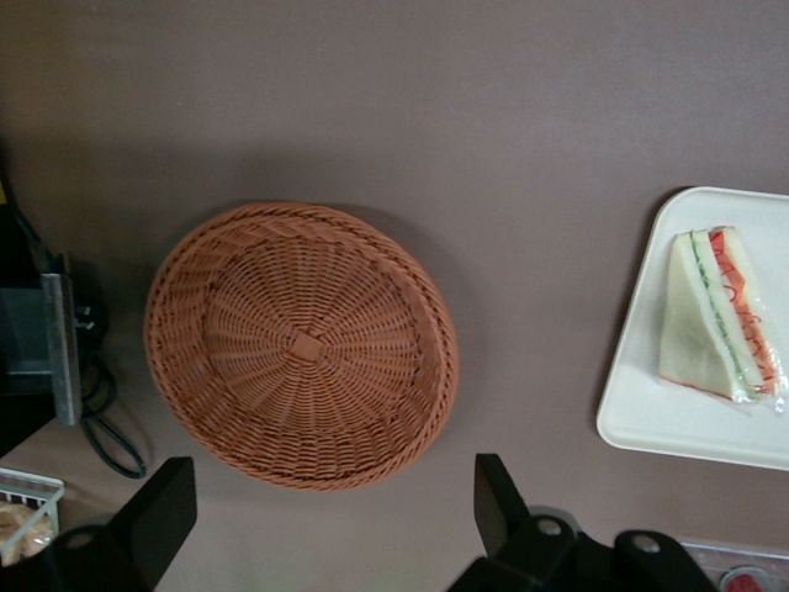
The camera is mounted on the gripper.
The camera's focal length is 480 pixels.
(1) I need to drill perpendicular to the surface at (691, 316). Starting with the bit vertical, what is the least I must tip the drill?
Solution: 55°
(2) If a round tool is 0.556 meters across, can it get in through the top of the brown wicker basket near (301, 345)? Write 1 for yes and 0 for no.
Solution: 0
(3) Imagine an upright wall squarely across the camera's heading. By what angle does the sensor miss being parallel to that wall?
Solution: 69°
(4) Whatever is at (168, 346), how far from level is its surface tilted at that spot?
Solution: 58°
